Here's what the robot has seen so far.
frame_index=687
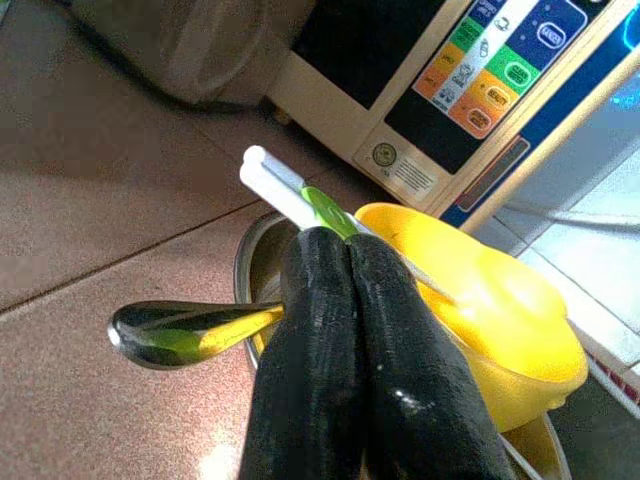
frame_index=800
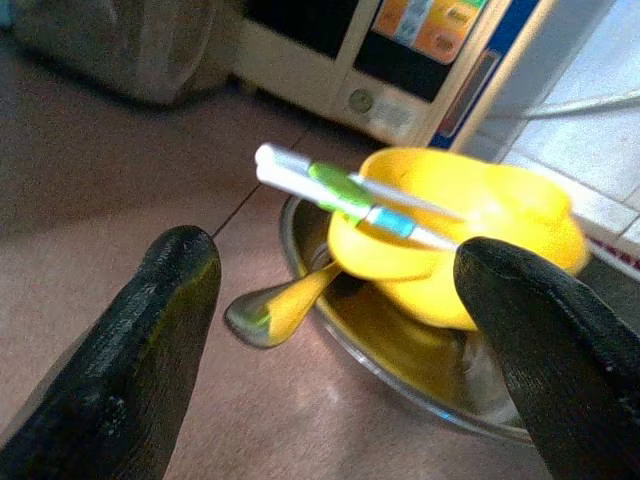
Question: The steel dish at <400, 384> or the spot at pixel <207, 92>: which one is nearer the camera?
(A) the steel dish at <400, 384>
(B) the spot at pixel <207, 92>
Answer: (A)

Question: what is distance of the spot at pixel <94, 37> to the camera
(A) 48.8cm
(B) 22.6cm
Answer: (B)

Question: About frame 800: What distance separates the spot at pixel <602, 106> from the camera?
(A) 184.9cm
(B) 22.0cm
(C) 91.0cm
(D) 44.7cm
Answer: (D)

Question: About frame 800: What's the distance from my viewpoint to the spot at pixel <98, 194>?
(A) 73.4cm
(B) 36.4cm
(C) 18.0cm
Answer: (C)

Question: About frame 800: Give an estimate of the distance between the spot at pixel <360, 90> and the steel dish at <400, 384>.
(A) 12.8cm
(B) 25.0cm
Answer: (B)

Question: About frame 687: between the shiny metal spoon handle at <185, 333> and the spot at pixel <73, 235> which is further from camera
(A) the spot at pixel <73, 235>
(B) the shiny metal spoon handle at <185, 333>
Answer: (A)

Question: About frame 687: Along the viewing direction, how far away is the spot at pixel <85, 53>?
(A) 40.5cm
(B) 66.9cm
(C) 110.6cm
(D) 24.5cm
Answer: (D)

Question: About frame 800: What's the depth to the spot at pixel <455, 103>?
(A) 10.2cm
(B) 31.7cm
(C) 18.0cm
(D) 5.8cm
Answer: (B)

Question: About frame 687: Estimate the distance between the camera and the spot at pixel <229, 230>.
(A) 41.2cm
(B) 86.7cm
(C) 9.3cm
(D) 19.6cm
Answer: (D)

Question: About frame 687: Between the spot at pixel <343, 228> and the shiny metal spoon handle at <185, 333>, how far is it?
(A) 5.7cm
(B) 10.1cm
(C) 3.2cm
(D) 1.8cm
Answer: (A)

